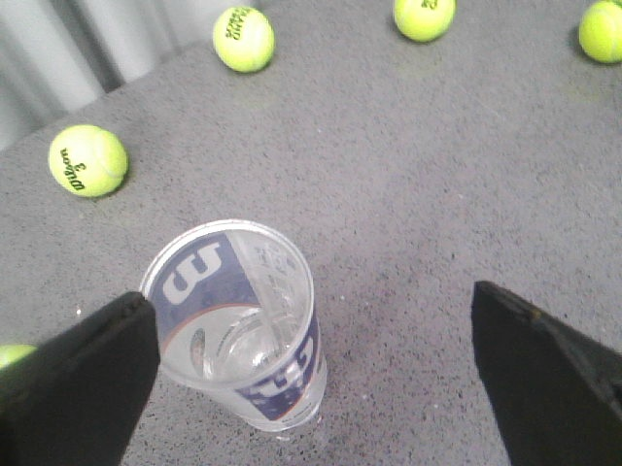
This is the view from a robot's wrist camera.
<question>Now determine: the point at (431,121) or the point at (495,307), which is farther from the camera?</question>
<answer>Farther: the point at (431,121)</answer>
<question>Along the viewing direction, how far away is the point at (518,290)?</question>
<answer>0.410 m or so.</answer>
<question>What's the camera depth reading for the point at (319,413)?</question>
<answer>0.373 m or so.</answer>
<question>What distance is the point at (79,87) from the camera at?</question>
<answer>Somewhere near 0.537 m.</answer>
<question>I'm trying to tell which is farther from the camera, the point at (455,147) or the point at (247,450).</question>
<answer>My answer is the point at (455,147).</answer>
